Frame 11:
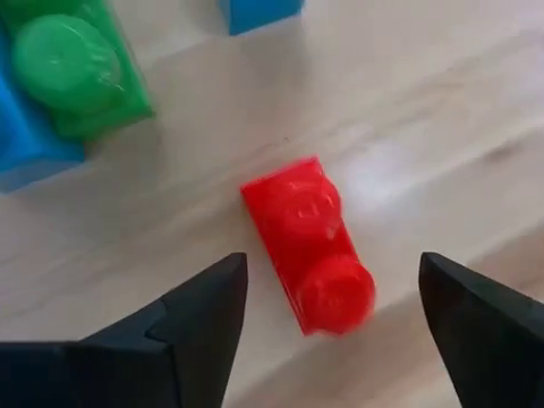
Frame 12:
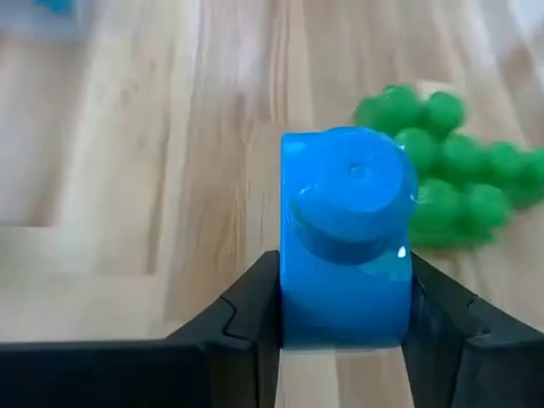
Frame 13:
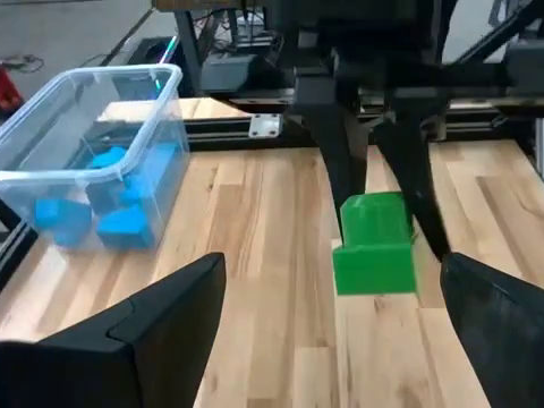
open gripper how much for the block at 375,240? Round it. 3 cm
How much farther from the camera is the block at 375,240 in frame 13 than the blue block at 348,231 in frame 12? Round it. 7 cm
